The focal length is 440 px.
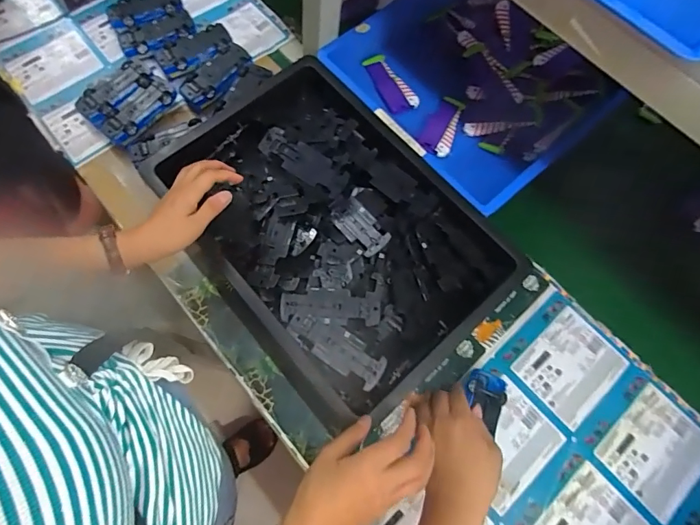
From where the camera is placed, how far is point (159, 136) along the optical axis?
2.094 ft

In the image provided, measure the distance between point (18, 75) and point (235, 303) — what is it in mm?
552

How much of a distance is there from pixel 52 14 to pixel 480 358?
0.94 metres

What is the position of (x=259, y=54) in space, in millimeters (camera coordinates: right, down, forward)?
(-163, -373, 756)

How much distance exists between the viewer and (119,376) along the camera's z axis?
369 mm

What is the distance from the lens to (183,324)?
0.86 metres

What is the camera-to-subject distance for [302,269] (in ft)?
1.92

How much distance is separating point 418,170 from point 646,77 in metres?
0.28

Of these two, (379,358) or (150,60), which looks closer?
(379,358)

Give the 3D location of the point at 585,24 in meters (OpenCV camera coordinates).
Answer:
(0.214, -0.219, 0.407)

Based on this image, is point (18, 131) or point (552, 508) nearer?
point (552, 508)

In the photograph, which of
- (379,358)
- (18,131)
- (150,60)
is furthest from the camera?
(18,131)

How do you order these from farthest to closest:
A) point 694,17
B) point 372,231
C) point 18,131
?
point 18,131 > point 372,231 > point 694,17

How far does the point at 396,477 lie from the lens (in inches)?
16.53

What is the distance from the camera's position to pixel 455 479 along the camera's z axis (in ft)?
1.66

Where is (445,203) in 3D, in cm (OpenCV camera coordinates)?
(13.1, -8.4, 61.8)

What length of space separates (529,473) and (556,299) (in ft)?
0.80

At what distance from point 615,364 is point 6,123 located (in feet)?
4.02

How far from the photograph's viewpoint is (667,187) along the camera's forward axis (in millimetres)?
754

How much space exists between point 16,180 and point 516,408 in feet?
3.62

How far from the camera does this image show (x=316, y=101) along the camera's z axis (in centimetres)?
65.0

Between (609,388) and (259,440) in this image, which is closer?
(609,388)

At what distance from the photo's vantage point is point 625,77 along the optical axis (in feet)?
1.39
